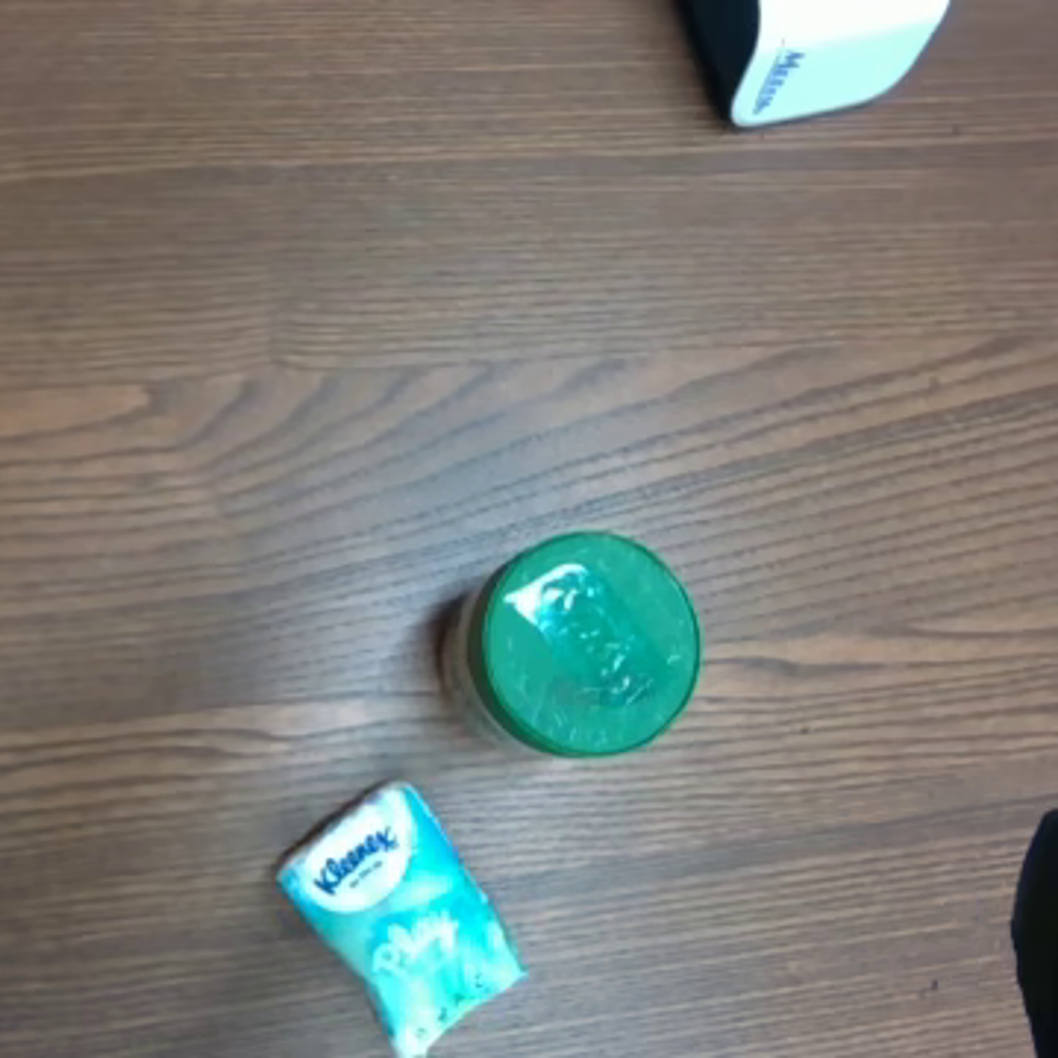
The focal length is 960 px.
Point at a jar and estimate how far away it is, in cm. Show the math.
Location: (583, 645)
Endpoints: (468, 643), (700, 643)
Apparent span = 700 − 468 = 232 px
True span ≈ 6.8 cm
Depth = focal length × true span ÷ apparent span = 960 × 6.8 ÷ 232 = 28.1 cm
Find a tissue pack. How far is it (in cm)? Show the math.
Location: (404, 918)
Endpoints: (343, 960), (468, 873)
Apparent span = √((468 − 343)² + (960 − 873)²) = 152 px
True span ≈ 4.7 cm
Depth = focal length × true span ÷ apparent span = 960 × 4.7 ÷ 152 = 29.7 cm
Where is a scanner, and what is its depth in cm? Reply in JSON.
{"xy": [812, 45], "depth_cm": 37.3}
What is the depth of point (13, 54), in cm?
37.4
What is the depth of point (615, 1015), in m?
0.336
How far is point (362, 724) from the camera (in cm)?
34.3
